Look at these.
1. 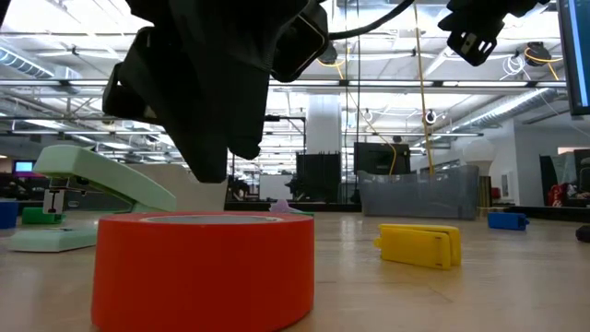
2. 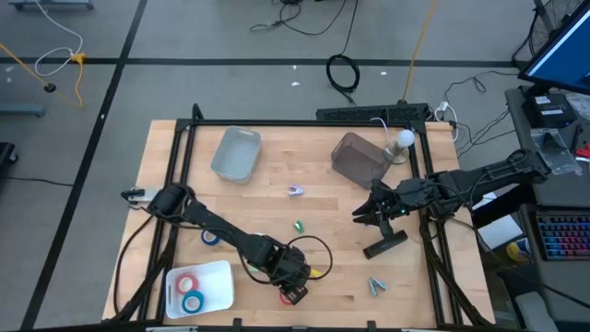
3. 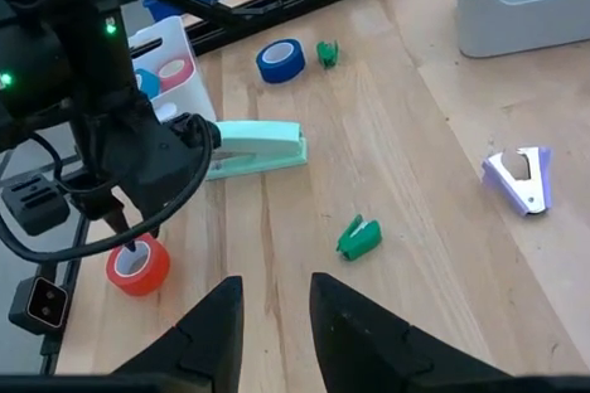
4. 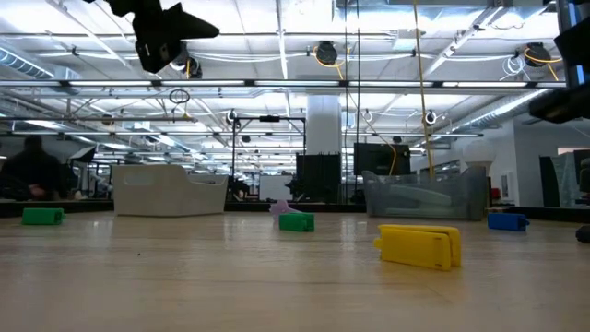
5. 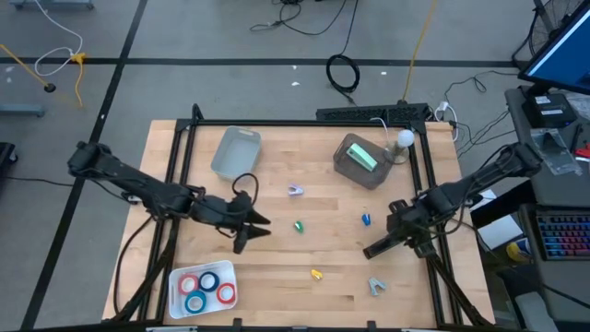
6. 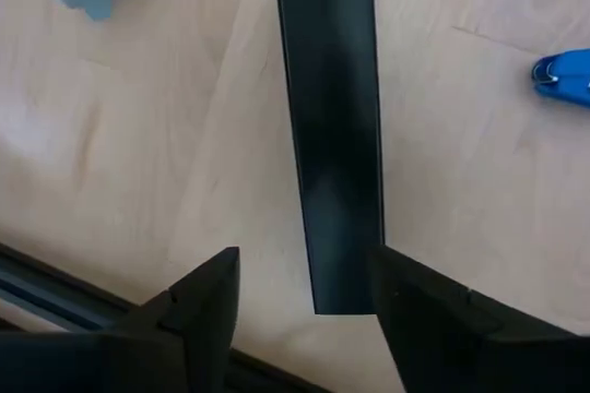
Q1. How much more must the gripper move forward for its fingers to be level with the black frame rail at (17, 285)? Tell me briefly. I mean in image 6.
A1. The black frame rail at (17, 285): 7.7 cm.

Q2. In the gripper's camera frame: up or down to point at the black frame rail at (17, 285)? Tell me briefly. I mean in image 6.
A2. Down.

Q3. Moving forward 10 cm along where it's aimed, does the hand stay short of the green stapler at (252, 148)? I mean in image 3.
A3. Yep.

